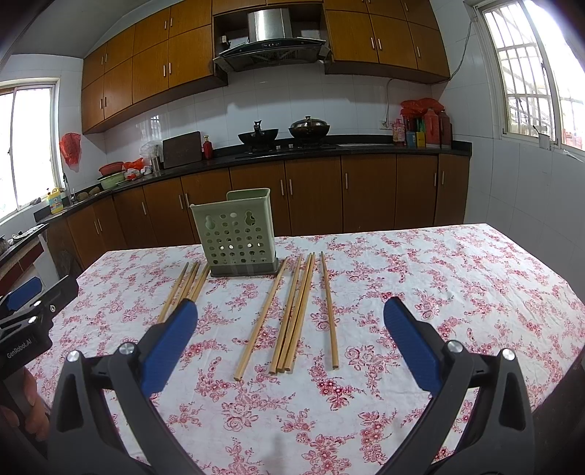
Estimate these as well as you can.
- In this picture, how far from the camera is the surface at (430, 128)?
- 142.5 centimetres or so.
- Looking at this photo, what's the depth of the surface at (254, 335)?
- Around 26.3 centimetres.
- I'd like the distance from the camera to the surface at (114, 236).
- The depth is 148.4 centimetres.
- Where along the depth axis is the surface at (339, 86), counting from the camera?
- 163.7 centimetres or so.
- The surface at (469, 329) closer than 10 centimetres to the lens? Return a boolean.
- False
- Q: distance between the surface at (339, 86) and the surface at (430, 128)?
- Approximately 86.8 centimetres.
